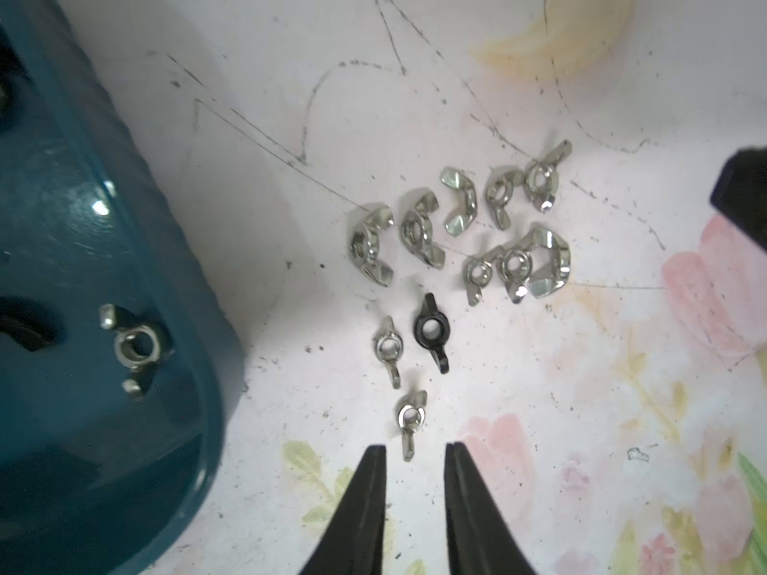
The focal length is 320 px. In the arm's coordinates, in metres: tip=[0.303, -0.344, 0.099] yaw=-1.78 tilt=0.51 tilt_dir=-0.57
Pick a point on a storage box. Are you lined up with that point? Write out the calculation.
Storage box: at (61, 224)
Where the gripper would land: (386, 380)
Offset right in the image ≈ -0.147 m
Offset up in the image ≈ 0.076 m
Image right, in the arm's axes = (cos(yaw), sin(yaw)) = (cos(-1.78), sin(-1.78)) = (-0.208, -0.978)
Image up, in the arm's axes = (-sin(yaw), cos(yaw)) = (0.978, -0.208)
Move = offset right * image right + offset up * image up = -0.147 * (-0.208, -0.978) + 0.076 * (0.978, -0.208) = (0.105, 0.128) m
Goal = tip + move = (0.303, -0.344) + (0.105, 0.128) = (0.408, -0.216) m
Length of the move = sqrt(0.105^2 + 0.128^2) = 0.166 m
Lined up (within 0.02 m)? 0.166 >= 0.02, so no
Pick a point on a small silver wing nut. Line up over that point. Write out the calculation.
Small silver wing nut: at (410, 423)
Where the gripper would land: (386, 380)
Offset right in the image ≈ 0.013 m
Offset up in the image ≈ -0.023 m
Image right, in the arm's axes = (cos(yaw), sin(yaw)) = (cos(-1.78), sin(-1.78)) = (-0.208, -0.978)
Image up, in the arm's axes = (-sin(yaw), cos(yaw)) = (0.978, -0.208)
Move = offset right * image right + offset up * image up = 0.013 * (-0.208, -0.978) + (-0.023) * (0.978, -0.208) = (-0.025, -0.008) m
Goal = tip + move = (0.303, -0.344) + (-0.025, -0.008) = (0.278, -0.352) m
Length of the move = sqrt((-0.025)^2 + (-0.008)^2) = 0.026 m
Already lined up (within 0.02 m)? 0.026 >= 0.02, so no
